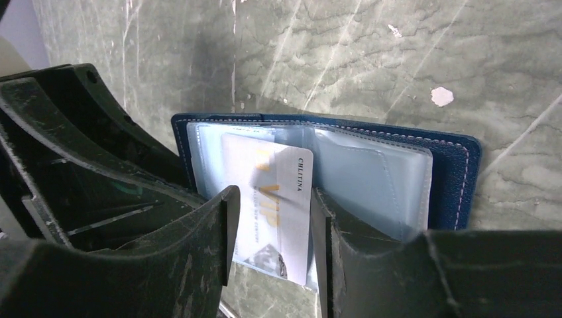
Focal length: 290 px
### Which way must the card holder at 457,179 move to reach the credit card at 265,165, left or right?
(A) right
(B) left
B

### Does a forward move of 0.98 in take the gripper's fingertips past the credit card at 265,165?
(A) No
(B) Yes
B

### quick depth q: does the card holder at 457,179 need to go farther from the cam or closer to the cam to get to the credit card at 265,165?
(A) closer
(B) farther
B

